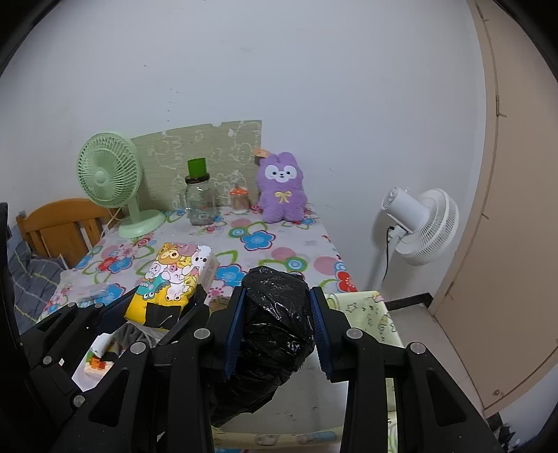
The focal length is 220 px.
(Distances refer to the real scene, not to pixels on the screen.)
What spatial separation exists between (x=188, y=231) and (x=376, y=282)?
88.9 centimetres

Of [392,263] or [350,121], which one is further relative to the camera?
[392,263]

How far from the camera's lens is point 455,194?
758 mm

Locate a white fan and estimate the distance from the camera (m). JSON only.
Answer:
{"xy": [417, 223], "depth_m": 0.595}

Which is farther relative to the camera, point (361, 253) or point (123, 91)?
point (361, 253)

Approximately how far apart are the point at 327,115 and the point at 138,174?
58.5 cm

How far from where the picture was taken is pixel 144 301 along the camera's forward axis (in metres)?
0.126

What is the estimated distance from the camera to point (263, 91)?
1.781 feet

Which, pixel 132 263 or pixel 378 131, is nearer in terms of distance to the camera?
pixel 132 263

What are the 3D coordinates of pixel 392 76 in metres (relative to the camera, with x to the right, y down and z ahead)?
(0.406, -0.575, 0.511)

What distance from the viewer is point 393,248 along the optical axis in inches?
27.02

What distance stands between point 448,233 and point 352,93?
538 mm

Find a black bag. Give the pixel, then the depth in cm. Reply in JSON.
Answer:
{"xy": [275, 313], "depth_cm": 9.8}

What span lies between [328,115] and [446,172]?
23.93 inches

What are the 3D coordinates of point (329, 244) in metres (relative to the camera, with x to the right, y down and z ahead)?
(0.124, 0.012, 0.505)

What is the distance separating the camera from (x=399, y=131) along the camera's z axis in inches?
24.46

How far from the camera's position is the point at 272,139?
62.6 cm

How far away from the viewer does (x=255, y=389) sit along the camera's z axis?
0.086m

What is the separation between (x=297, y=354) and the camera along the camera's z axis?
0.095 metres
